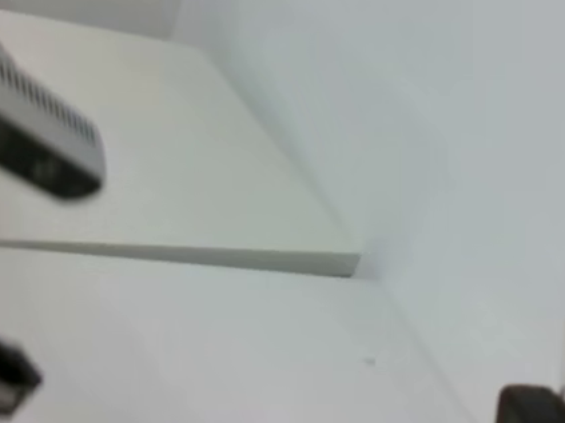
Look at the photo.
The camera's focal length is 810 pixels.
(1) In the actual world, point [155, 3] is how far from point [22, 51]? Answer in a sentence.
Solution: I get 47.9 cm.
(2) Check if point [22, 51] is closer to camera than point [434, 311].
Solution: no
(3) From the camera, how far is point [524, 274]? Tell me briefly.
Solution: 74.0 cm from the camera.
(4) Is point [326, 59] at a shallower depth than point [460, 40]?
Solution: no
